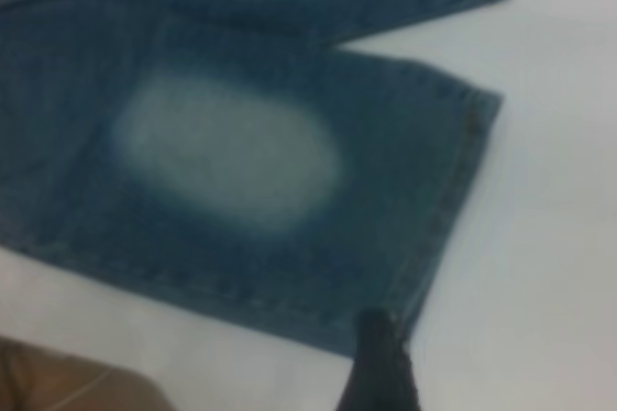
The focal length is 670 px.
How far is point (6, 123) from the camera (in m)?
0.523
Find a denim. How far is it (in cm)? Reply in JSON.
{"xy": [271, 185], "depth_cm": 44.7}
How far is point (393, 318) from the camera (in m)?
0.395
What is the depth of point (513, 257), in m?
0.396
